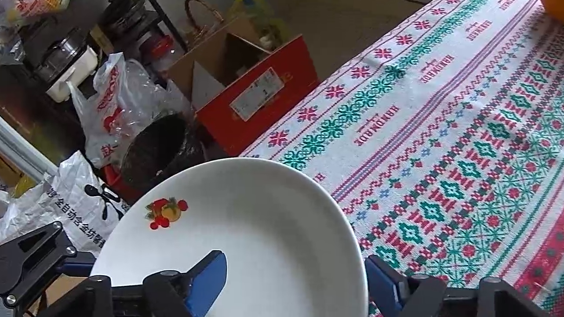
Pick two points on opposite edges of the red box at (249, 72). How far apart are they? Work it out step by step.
True size ≈ 24.0 cm
Edges: (197, 117), (280, 47)
Size in pixels = √((280 - 197)² + (117 - 47)²) = 109 px
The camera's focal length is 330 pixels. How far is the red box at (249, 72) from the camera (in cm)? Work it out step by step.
Distance = focal length · true size / size in pixels = 330 · 24.0 / 109 = 72.7 cm
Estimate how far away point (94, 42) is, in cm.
101.6
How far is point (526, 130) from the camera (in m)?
0.167
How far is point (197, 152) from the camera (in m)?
0.796
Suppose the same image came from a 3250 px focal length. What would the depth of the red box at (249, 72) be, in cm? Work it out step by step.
Distance = focal length · true size / size in pixels = 3250 · 24.0 / 109 = 715.6 cm
